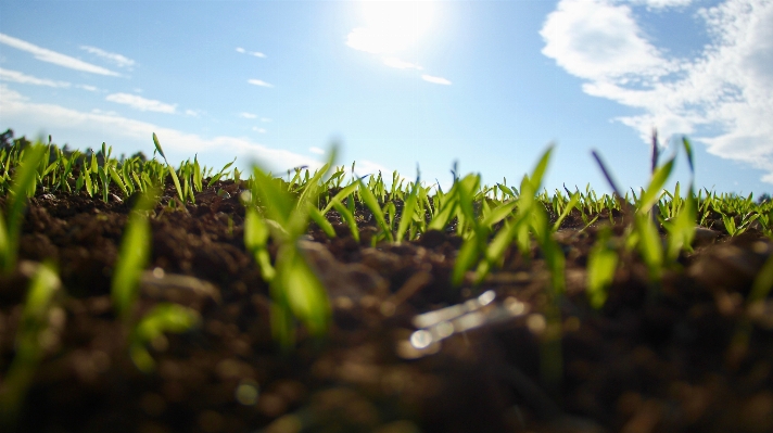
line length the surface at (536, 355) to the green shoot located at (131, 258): 0.150 m
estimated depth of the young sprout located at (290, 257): 0.216 m
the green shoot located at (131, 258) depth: 0.218 m
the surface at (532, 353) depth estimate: 0.230 m
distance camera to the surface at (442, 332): 0.230 m
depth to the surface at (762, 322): 0.234 m
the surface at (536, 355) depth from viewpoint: 0.229 m
